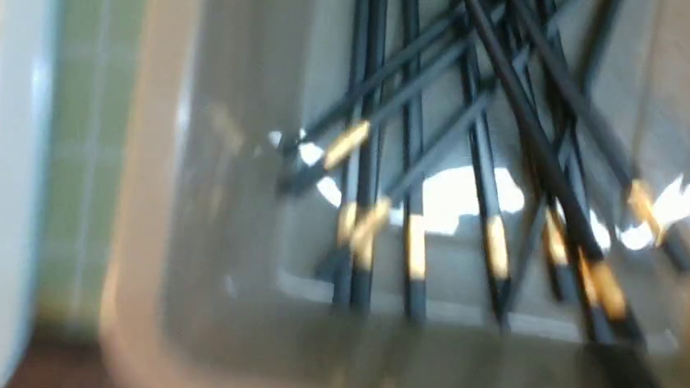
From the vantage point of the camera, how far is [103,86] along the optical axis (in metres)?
0.262

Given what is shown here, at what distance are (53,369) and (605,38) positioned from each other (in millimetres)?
227

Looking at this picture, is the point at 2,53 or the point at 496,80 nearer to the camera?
the point at 2,53

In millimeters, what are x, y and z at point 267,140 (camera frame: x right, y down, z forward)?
(-27, -19, 267)

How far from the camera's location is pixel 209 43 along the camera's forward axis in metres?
0.201

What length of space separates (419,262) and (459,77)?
0.228ft

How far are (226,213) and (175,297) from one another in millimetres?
46

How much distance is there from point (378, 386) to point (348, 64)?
0.406ft

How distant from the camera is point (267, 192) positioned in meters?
0.270

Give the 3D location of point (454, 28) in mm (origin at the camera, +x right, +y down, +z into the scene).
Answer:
(40, -60, 270)

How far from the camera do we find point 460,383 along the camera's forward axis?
0.214 m

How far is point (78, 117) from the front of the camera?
263 millimetres

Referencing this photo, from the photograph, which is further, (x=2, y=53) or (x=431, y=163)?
(x=431, y=163)

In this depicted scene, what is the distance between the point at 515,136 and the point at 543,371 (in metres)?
0.086

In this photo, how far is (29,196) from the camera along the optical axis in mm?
196

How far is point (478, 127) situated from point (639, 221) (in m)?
0.069

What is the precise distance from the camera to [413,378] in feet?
0.697

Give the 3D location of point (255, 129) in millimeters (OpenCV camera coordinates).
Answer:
(-31, -22, 259)

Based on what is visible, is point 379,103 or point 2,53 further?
point 379,103

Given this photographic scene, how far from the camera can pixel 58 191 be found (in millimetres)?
265

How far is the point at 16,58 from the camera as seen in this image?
0.195 metres
